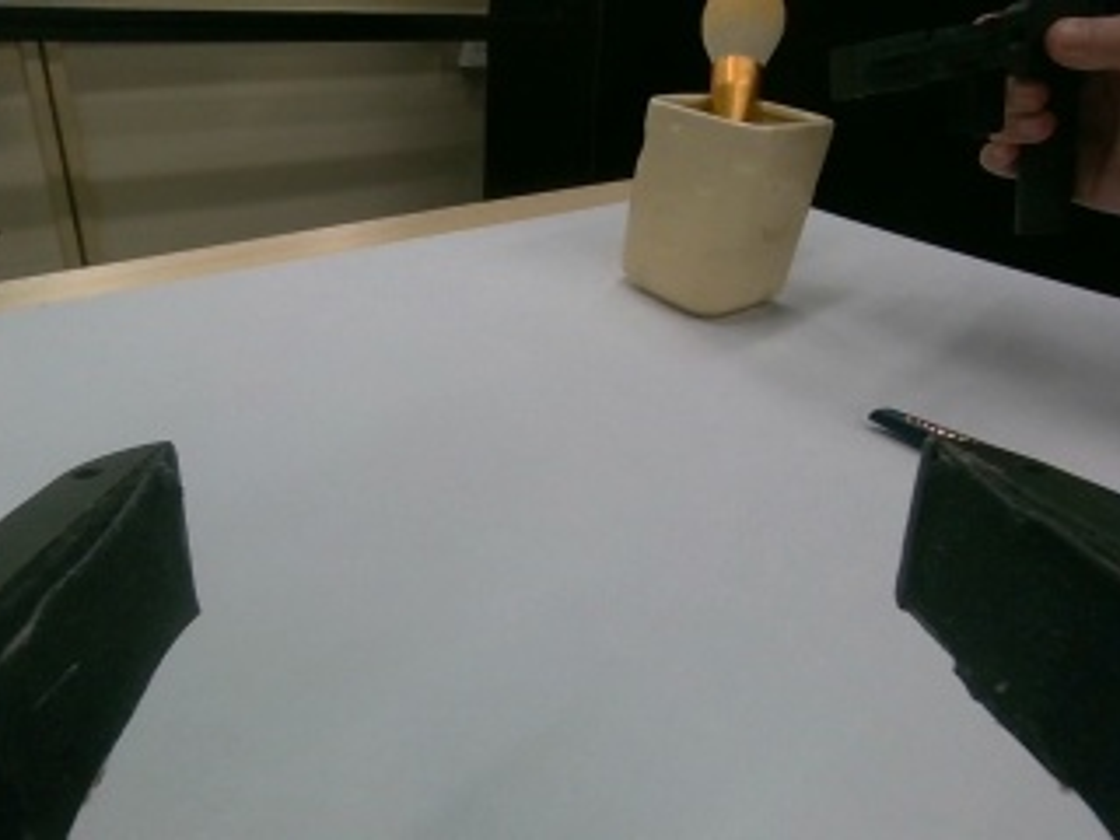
need width of the cup near (729,173)
Report lengths in centimeters. Answer in JSON.
Answer:
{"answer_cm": 9.6}
Looking at this photo, what's the depth of the cup near (729,173), in centimeters? Answer in JSON.
Answer:
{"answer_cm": 39.2}
Could you estimate how far the gold ferrule near (733,71) is from the camera, in centimeters? Answer in JSON.
Answer:
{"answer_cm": 43.5}
